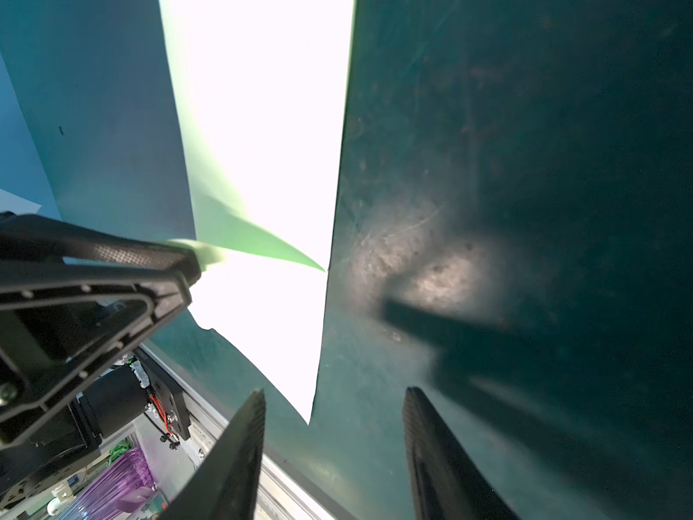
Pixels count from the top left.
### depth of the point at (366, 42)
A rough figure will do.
79 millimeters.

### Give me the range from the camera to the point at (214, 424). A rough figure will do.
267 millimeters.

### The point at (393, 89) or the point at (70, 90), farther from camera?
The point at (70, 90).

